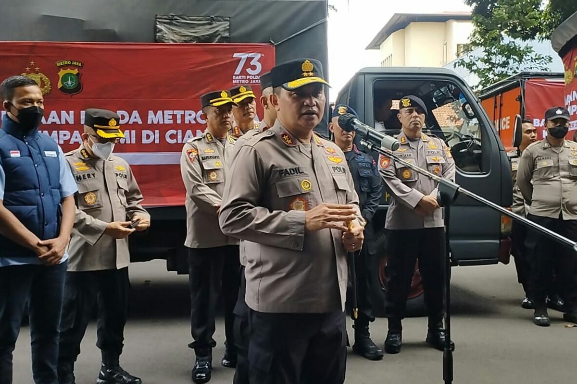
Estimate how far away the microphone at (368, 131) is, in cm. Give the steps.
Edge pixels: (338, 117), (396, 150)
Actual size across the line of sight: about 36.1 cm
Size in the image = sqrt((396 - 338)^2 + (150 - 117)^2) = 67 px
Focal length: about 560 px
Distance = focal length * actual size / size in the image = 560 * 36.1 / 67 = 301.7 cm
